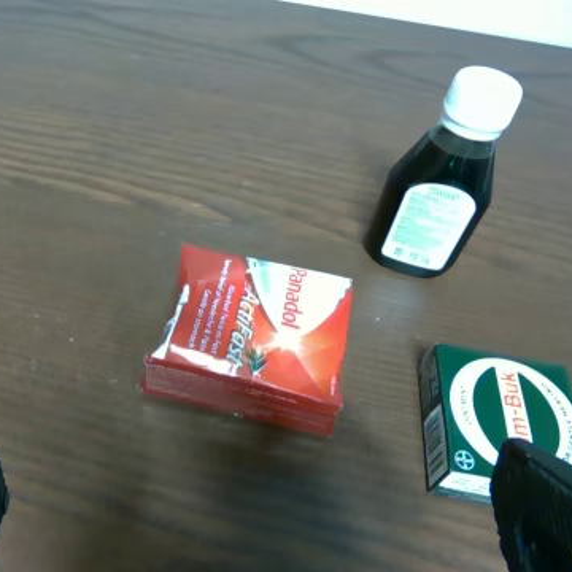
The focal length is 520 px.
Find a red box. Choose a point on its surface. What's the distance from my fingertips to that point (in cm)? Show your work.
Where the fingertips would meet: at (230, 469), depth ~ 9.5 cm
Red box: at (248, 358), depth ~ 21.6 cm
Forward = object depth - fingertip depth = 21.6 - 9.5 = 12.1 cm
Right of the fingertips ~ 0.6 cm
Down from the fingertips ~ -0.4 cm
Total distance = sqrt(forward**2 + right**2 + down**2) = sqrt(12.1**2 + 0.6**2 + (-0.4)**2) = 12.1 cm
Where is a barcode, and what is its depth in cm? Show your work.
Position in the image: (434, 420)
Opposite edges: (432, 411), (437, 479)
Apparent span = sqrt((437 - 432)**2 + (479 - 411)**2) = 68 px
Real span ~ 2.8 cm
Distance = focal length * real span / apparent span = 520 * 2.8 / 68 = 21.4 cm
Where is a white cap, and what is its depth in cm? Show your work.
Position in the image: (483, 94)
Opposite edges: (464, 136), (497, 70)
Apparent span = sqrt((497 - 464)**2 + (136 - 70)**2) = 74 px
Real span ~ 3.3 cm
Distance = focal length * real span / apparent span = 520 * 3.3 / 74 = 23.2 cm
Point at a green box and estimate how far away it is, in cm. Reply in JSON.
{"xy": [494, 398], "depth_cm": 22.1}
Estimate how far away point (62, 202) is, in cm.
31.1
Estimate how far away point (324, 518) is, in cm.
20.8
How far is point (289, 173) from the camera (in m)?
0.35
